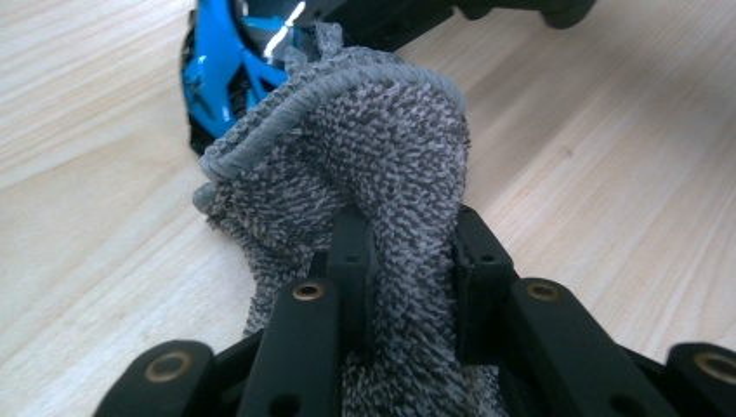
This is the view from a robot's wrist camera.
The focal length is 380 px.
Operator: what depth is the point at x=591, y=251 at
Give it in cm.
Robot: about 14.1 cm
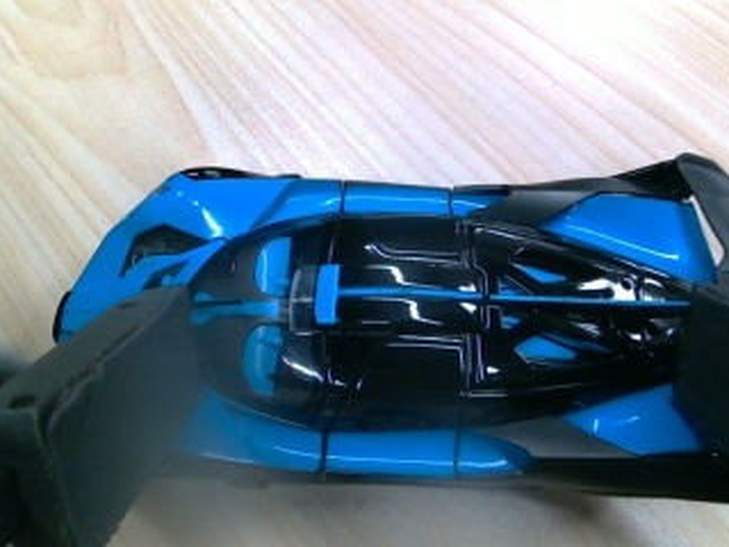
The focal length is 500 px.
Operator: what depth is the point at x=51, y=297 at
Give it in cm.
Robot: about 13.2 cm
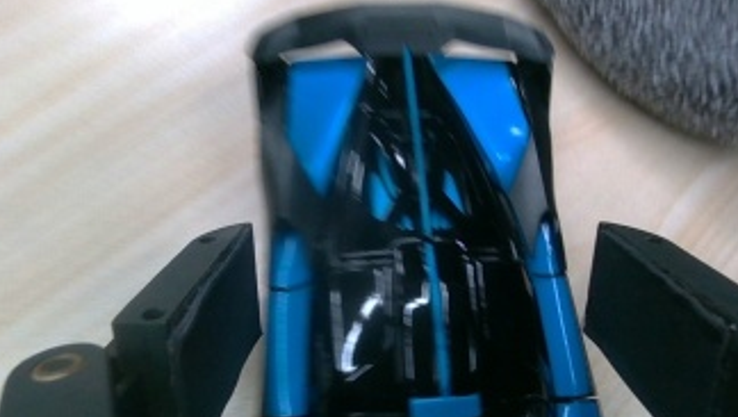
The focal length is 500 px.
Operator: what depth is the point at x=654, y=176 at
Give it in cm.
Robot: about 14.2 cm
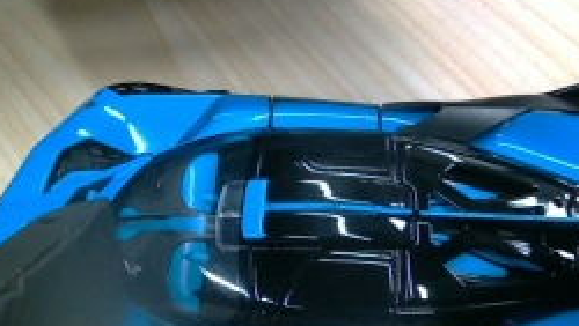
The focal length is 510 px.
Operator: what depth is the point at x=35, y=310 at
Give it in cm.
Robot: about 6.4 cm
